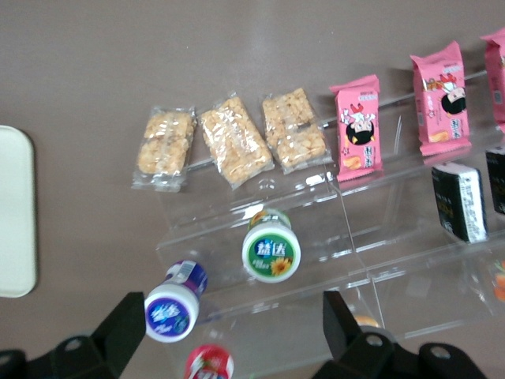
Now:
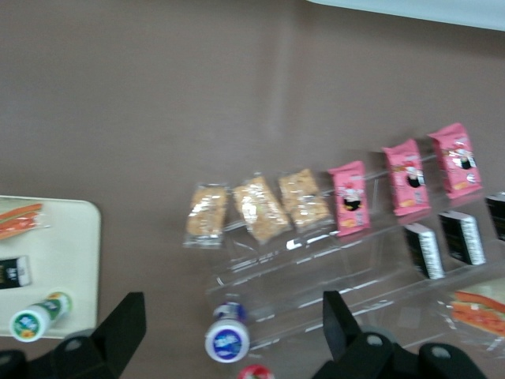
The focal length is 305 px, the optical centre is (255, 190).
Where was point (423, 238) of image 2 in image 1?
[463, 180]
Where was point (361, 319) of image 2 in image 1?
[362, 292]
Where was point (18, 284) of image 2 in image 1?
out of view
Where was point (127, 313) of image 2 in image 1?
on the gripper
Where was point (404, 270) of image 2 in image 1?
[427, 230]
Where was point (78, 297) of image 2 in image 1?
[12, 247]
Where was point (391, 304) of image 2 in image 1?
[404, 275]
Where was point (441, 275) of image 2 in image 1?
[483, 236]
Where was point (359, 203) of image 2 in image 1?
[370, 134]
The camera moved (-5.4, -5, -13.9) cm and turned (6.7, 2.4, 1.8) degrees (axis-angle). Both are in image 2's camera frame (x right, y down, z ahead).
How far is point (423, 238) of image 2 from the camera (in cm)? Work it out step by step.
In image 1: (463, 180)
Lens distortion: small
With the camera's turn undone = (463, 180) rotated by (-6.7, -2.4, -1.8) degrees = (445, 209)
Shift in y = 209 - 238 = -29 px
Pixels from centre = 209 - 190 = 19 px
Depth = (focal length * move down - pixels from centre * move ahead) / shift = (305 * (-5) - 19 * (-13.9)) / (-29) = (-1525 - (-264.1)) / (-29) = -1260.9 / (-29) = 43.5 cm
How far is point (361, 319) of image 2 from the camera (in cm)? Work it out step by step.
In image 1: (362, 292)
Lens distortion: small
With the camera's turn undone = (362, 292) rotated by (-6.7, -2.4, -1.8) degrees = (356, 328)
Shift in y = 328 - 319 = 9 px, too small to triangulate
Depth by eye ≈ 58.6 cm
